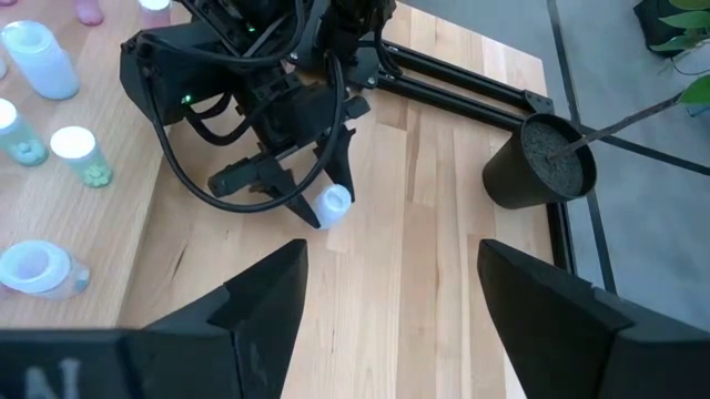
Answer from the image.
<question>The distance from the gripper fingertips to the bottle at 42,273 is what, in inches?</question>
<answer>The bottle at 42,273 is 9.7 in away.</answer>
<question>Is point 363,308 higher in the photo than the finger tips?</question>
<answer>No.</answer>
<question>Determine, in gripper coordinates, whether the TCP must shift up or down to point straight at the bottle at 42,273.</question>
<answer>In the end effector's frame, pointing straight at the bottle at 42,273 requires the gripper to move down.</answer>
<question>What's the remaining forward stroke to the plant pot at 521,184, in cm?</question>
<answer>33.9 cm from the fingertips.</answer>
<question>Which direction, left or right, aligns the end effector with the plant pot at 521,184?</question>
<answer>Going by the photo, right.</answer>
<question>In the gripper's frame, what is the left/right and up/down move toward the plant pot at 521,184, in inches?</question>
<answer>The gripper should go 7.8 in right and 3.4 in down.</answer>
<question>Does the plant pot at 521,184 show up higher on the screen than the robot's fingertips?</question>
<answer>Yes.</answer>
